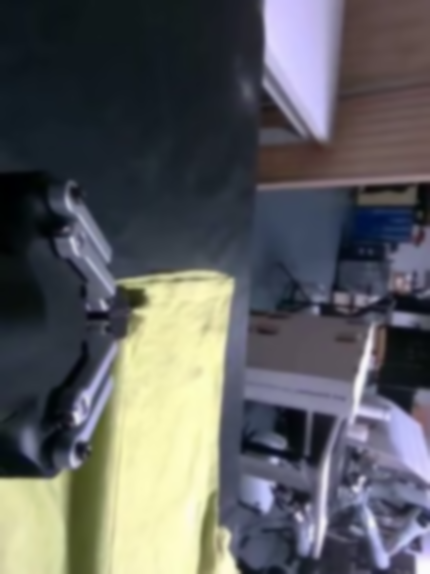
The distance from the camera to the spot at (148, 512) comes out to 34.0cm.
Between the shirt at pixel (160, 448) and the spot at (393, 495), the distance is 270.7cm.
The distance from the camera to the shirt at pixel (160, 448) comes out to 35.0cm.
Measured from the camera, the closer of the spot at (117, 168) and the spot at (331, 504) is the spot at (117, 168).
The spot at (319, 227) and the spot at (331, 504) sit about 375.1cm from each other.
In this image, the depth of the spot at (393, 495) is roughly 245.1cm.
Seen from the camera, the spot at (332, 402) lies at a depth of 108.5cm.
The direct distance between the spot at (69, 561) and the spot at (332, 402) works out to 94.7cm.
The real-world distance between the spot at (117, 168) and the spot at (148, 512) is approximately 29.6cm.
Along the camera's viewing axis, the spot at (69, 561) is 25.5cm out.
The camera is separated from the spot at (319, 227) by 469.2cm.
